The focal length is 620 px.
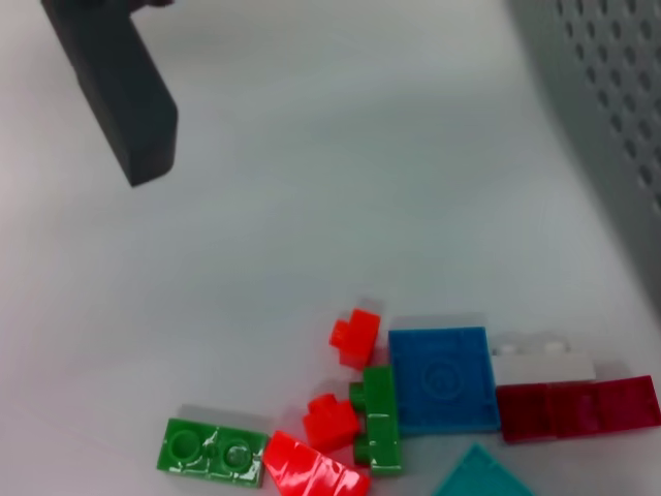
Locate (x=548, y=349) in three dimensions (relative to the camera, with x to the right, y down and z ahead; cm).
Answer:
(7.1, 3.2, 20.9)

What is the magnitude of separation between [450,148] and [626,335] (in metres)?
0.093

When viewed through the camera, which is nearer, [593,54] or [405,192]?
[593,54]

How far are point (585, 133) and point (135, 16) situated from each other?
191mm

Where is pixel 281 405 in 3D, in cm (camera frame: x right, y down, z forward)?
(-1.8, 5.0, 20.5)

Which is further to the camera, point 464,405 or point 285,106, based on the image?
point 285,106

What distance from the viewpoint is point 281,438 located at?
0.190 m

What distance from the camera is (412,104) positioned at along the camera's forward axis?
0.255m

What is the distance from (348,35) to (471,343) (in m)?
0.144

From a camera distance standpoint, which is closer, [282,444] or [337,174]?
[282,444]

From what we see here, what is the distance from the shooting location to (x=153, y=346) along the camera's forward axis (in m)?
0.213

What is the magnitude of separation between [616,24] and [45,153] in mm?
206

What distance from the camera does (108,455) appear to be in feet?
0.652

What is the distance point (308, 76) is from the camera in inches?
10.26

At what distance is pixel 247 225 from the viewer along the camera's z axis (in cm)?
23.2

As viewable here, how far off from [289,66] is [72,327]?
13.4 cm

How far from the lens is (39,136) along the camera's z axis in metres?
0.247

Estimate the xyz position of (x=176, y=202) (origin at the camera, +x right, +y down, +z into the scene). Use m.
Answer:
(-0.060, -0.019, 0.236)

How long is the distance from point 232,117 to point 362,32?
0.226ft

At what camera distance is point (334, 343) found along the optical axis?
205 millimetres

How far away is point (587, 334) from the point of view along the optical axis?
8.49 inches
